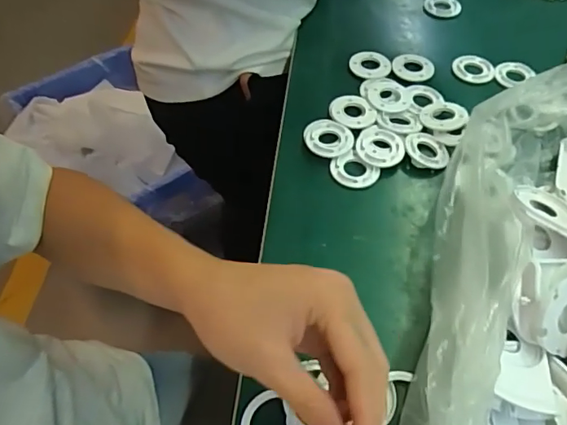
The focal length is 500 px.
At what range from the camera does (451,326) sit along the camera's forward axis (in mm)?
304

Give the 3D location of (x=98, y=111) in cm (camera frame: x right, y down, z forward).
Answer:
(-49.1, -26.7, 132.2)

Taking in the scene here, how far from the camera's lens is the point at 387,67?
1.783 feet

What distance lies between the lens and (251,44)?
55.0 cm

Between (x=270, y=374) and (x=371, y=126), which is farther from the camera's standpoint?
(x=371, y=126)

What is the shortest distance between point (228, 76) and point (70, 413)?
1.236 ft

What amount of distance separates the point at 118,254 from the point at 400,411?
0.711 feet

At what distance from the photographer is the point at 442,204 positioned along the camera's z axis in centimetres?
37.7

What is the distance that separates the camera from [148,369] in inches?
20.10

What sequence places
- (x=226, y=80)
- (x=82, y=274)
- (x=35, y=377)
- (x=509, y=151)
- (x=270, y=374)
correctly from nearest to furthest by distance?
(x=270, y=374) < (x=82, y=274) < (x=35, y=377) < (x=509, y=151) < (x=226, y=80)

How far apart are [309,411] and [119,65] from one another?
146.2 centimetres

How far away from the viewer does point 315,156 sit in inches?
18.38

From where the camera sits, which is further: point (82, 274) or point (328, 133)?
point (328, 133)

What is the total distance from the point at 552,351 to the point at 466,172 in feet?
0.588

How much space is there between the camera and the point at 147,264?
0.312 meters

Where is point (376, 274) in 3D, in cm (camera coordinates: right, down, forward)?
(7.5, 5.0, 39.9)

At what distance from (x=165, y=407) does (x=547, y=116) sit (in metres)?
0.478

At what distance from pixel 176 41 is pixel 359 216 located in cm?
29.6

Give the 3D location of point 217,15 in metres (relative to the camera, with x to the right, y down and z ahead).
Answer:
(-0.070, -0.208, 0.524)

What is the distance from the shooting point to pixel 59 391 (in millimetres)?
438

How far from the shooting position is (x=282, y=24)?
0.547 meters

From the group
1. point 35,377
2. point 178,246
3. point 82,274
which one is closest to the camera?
point 178,246

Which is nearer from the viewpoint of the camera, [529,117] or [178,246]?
[178,246]
